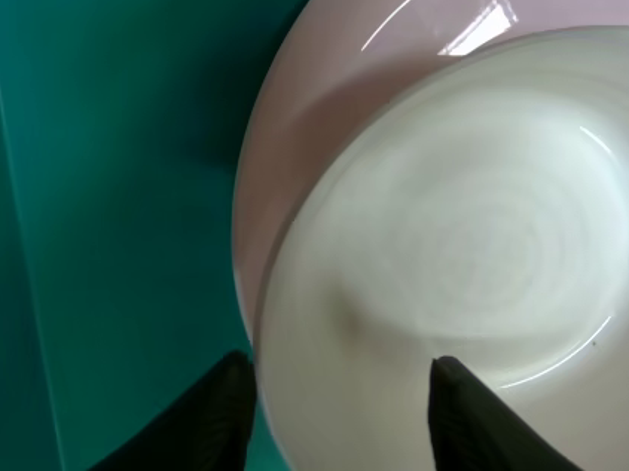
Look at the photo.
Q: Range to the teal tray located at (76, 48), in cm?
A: 12.3
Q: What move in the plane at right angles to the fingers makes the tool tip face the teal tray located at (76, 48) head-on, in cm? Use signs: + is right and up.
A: [-6.7, 5.4]
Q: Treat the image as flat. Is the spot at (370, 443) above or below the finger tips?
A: below
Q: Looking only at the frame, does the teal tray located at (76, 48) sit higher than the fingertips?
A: yes
